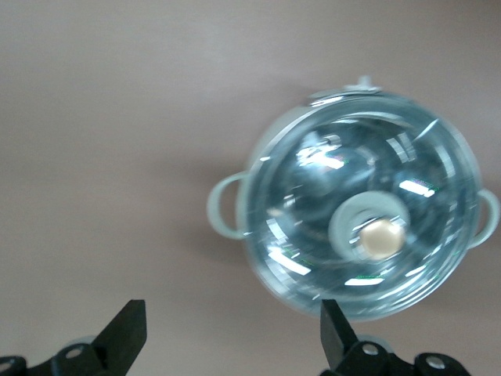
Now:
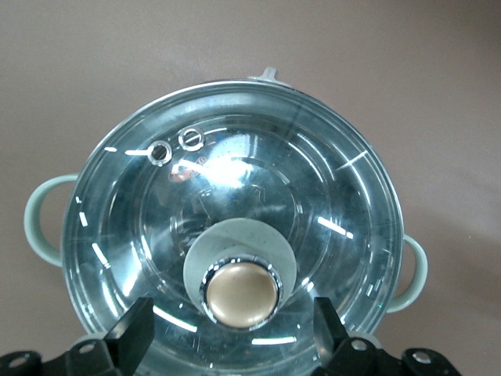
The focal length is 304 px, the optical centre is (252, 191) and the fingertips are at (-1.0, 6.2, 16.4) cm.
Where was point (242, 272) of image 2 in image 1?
[381, 225]
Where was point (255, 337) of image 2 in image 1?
[383, 269]
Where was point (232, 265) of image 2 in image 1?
[373, 222]
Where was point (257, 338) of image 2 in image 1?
[383, 270]
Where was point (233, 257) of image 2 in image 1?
[373, 216]
